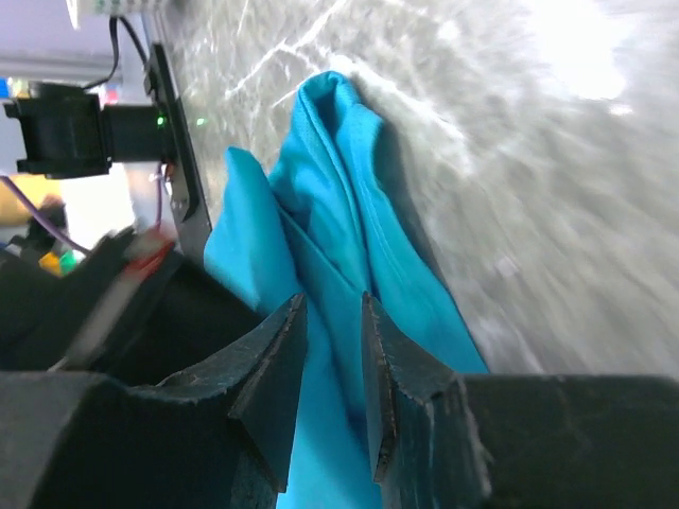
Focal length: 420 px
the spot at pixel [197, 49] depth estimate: 37.0 cm
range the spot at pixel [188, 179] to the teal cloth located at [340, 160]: 30.3 cm
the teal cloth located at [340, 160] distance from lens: 18.4 cm
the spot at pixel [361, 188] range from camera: 17.9 cm
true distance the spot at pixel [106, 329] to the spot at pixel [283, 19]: 19.3 cm
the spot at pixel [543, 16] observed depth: 11.4 cm
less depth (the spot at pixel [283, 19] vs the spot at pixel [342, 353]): the spot at pixel [342, 353]
